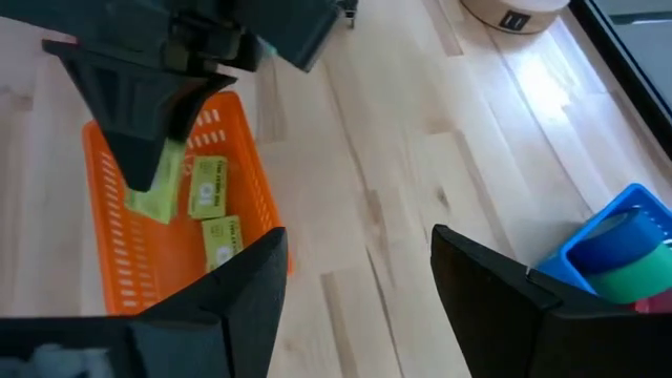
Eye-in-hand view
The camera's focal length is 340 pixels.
You point straight at the orange bin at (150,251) after moving 15.8 cm to the left and 8.6 cm down.
Compared with the jaws, the blue basket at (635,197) is off to the right.
The blue basket lies ahead of the gripper tips, along the gripper axis, by 16.8 cm.
The along-axis distance from the fingertips to the orange bin works out to 13.9 cm.
